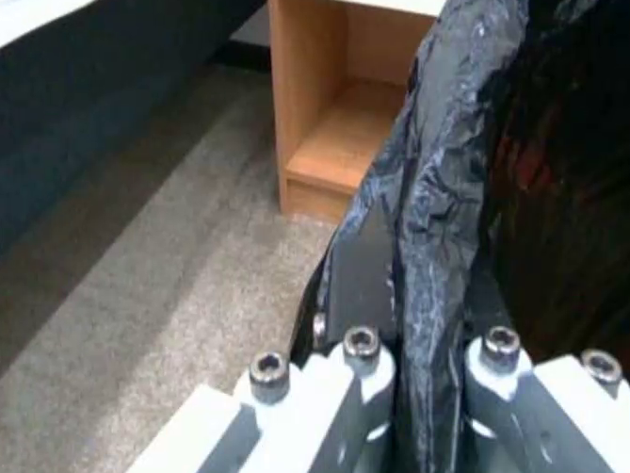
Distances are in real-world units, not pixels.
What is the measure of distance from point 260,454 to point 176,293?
0.64 m

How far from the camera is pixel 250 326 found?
2.086 ft

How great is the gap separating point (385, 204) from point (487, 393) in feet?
0.15

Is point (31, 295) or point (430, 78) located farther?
point (31, 295)

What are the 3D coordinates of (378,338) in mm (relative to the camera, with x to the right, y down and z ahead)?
(13, 15, 92)

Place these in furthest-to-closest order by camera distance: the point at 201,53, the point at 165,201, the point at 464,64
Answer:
the point at 165,201
the point at 201,53
the point at 464,64

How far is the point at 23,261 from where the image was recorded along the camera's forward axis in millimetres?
723

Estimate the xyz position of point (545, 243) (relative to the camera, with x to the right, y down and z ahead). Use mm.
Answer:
(96, 2, 181)

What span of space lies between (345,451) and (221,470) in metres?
0.02

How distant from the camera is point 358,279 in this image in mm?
106

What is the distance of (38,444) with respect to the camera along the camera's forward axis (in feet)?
1.77

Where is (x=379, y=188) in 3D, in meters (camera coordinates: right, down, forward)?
(0.017, -0.010, 0.123)

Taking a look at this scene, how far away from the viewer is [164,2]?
1.900 feet

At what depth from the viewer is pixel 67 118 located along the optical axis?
1.569 feet

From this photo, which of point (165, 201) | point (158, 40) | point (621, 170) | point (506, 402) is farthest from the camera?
point (165, 201)

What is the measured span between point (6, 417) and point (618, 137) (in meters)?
0.64

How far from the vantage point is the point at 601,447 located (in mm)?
62

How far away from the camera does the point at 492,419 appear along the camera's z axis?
0.09m

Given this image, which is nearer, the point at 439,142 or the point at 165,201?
the point at 439,142

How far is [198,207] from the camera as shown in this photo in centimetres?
79.7

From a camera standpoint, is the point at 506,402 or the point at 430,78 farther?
the point at 430,78

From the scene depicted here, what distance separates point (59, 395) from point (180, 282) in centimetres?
18.3

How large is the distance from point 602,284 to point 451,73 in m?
0.14
